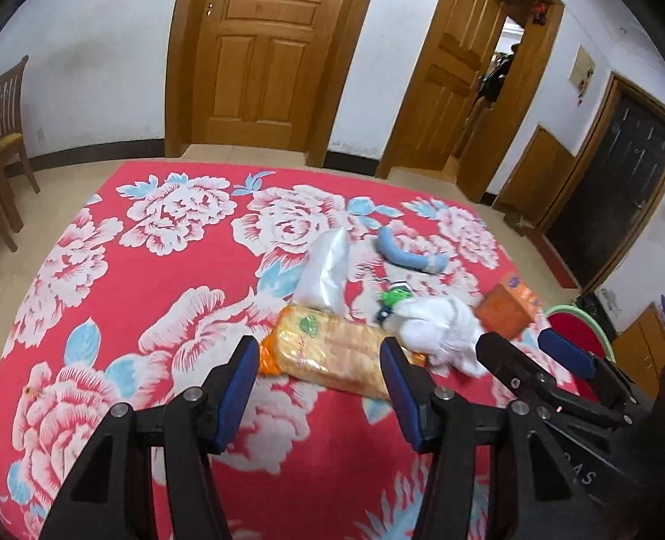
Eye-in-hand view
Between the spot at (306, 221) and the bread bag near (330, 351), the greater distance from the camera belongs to the spot at (306, 221).
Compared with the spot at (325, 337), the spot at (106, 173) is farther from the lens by 91.7 centimetres.
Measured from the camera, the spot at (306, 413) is 13.5 centimetres away.
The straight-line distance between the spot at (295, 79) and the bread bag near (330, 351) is 163.1 centimetres.
